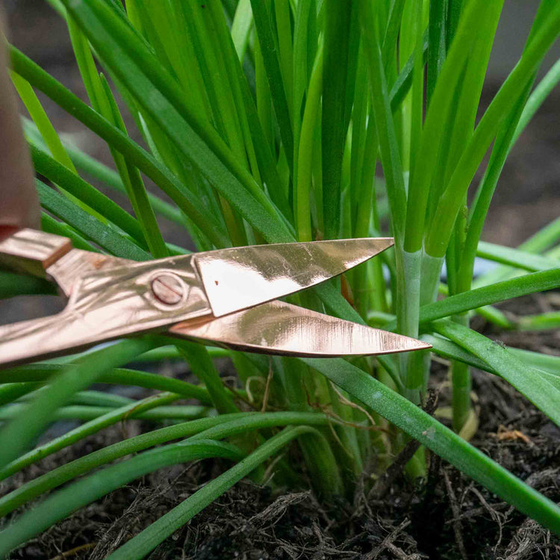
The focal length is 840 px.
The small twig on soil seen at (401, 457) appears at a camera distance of 17.2 centimeters.
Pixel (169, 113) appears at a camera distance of 13.8 centimeters.
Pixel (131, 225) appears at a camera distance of 16.7 centimeters.
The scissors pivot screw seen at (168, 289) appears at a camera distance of 13.8 centimeters.
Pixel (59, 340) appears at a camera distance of 12.7 centimeters.
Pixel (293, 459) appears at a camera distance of 20.3 centimeters.
